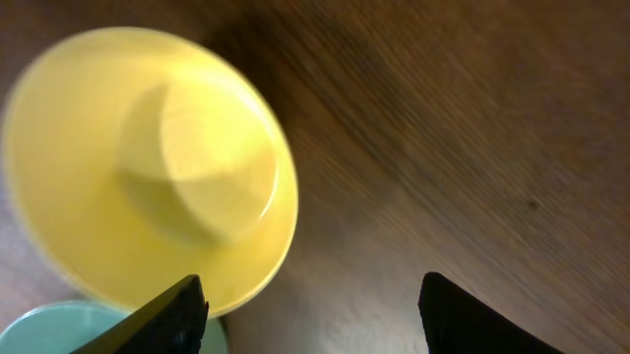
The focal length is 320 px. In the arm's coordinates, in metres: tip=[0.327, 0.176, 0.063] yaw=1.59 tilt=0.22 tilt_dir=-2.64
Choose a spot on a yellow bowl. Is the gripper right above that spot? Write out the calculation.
Yellow bowl: pixel (150, 170)
Spot straight below the gripper: (329, 205)
Error right in the image ≈ -0.096 m
Error up in the image ≈ 0.017 m
Image right, in the arm's axes = (cos(yaw), sin(yaw)) = (cos(1.59), sin(1.59)) = (-0.019, 1.000)
Image up, in the arm's axes = (-sin(yaw), cos(yaw)) = (-1.000, -0.019)
Move = error right × image right + error up × image up = -0.096 × (-0.019, 1.000) + 0.017 × (-1.000, -0.019) = (-0.015, -0.096) m
Goal = tip + move = (0.327, 0.176) + (-0.015, -0.096) = (0.312, 0.080) m
Length of the move = √((-0.015)² + (-0.096)²) = 0.097 m
Lined up (within 0.02 m)? 0.097 ≥ 0.02, so no
